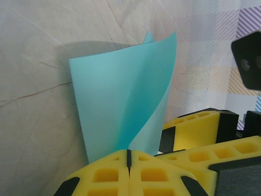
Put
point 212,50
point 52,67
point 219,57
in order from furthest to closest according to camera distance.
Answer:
point 219,57 > point 212,50 > point 52,67

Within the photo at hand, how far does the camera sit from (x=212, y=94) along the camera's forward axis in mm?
317

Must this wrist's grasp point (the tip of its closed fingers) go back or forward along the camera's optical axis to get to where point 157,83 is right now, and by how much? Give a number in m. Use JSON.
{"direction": "forward", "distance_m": 0.024}

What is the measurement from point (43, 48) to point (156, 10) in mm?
89

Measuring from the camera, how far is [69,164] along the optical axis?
0.259 ft

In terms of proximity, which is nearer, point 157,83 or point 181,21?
point 157,83

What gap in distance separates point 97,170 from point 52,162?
21 millimetres

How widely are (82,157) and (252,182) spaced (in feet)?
0.26

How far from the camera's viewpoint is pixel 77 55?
7.3 centimetres

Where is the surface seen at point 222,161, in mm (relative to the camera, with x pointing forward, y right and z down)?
(75, 45, 30)

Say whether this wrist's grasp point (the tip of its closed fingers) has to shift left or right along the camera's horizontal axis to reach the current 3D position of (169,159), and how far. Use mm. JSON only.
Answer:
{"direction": "right", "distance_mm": 23}

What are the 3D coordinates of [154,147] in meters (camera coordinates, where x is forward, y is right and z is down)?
(0.125, 0.021, 0.038)

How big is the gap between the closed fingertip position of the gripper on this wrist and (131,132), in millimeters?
18

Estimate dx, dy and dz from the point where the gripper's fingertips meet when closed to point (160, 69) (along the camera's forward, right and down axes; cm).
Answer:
(2.6, 2.3, -5.7)

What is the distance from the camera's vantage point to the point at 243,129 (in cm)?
13.2

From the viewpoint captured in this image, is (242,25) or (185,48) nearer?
(185,48)

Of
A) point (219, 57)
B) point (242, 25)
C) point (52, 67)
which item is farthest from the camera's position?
point (242, 25)

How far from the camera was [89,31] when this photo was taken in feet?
0.25

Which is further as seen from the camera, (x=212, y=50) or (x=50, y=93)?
(x=212, y=50)

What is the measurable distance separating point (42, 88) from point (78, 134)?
29 mm

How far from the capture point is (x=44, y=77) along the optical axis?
6.3 cm

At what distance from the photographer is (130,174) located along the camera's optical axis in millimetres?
64

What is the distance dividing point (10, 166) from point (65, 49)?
0.164 feet

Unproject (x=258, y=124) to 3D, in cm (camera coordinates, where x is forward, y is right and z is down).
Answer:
(11.8, 9.7, 1.9)

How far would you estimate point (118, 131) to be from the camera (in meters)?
0.10

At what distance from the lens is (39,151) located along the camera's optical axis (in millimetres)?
66

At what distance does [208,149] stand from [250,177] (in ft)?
0.07
